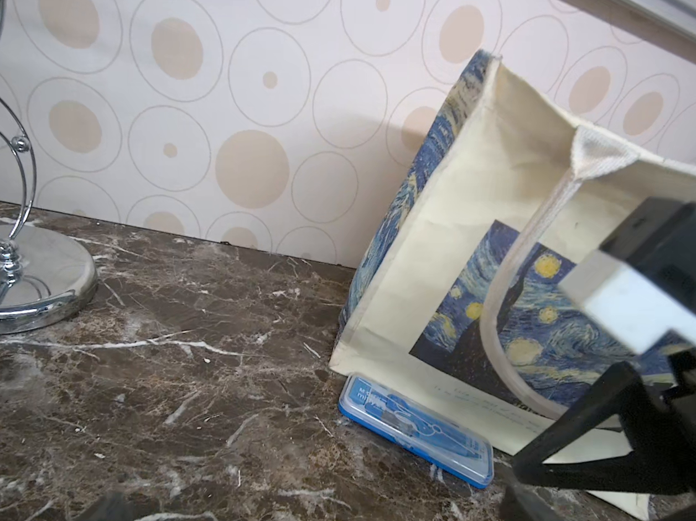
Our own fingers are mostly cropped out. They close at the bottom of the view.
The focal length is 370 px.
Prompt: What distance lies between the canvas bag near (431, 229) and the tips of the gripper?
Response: roughly 26.0 cm

